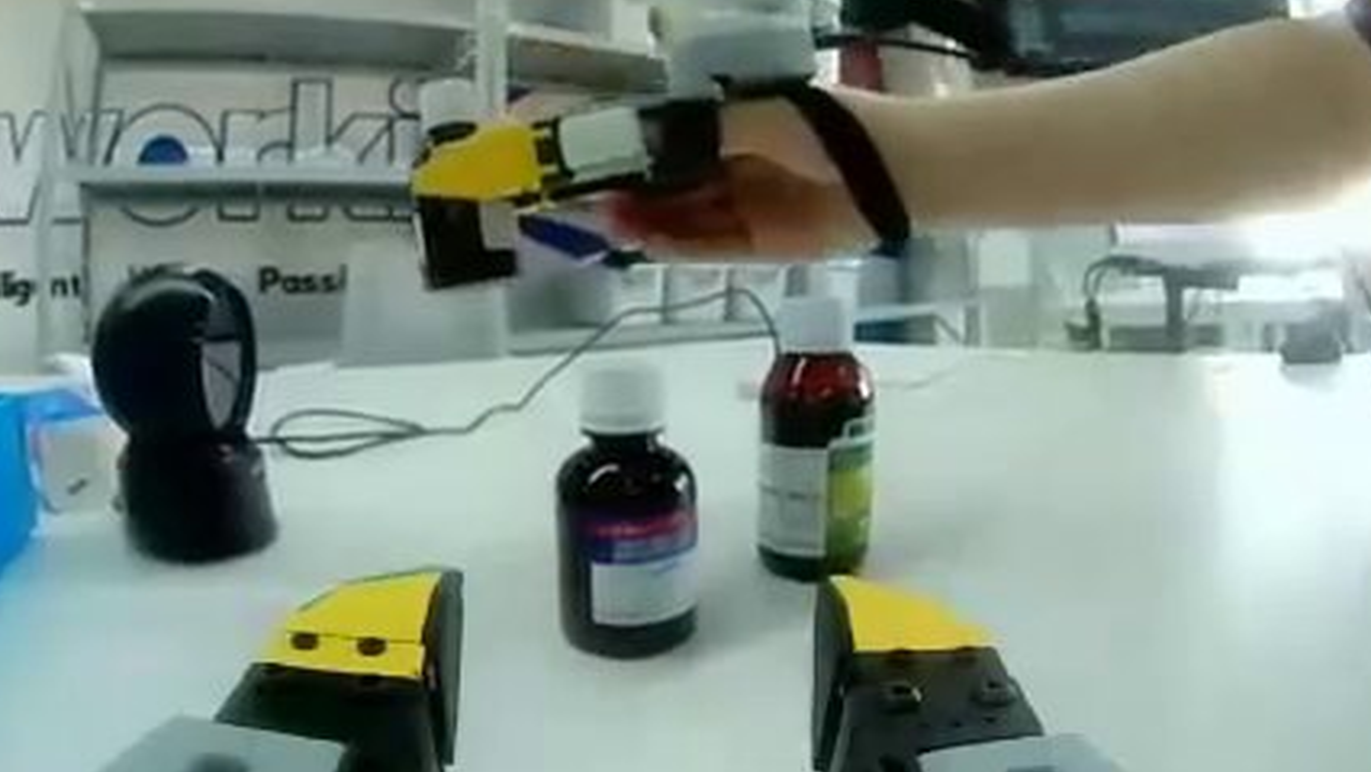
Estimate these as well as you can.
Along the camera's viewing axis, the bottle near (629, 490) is 200 mm out.
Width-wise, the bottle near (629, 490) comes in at 42 mm.
